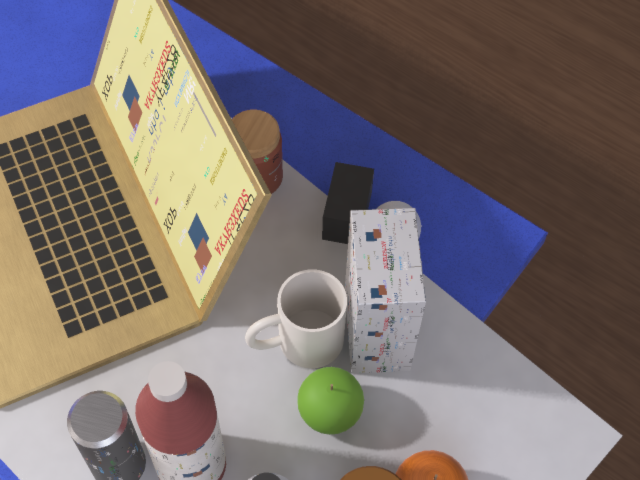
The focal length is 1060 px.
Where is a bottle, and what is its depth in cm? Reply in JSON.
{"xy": [180, 425], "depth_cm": 88.5}
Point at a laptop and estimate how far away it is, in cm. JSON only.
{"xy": [119, 207], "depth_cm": 117.7}
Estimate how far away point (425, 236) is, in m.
1.18
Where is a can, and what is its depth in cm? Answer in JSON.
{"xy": [106, 437], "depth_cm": 92.1}
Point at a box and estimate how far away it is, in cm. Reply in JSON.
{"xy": [383, 289], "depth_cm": 96.4}
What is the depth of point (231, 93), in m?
1.28
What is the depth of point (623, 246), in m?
2.13
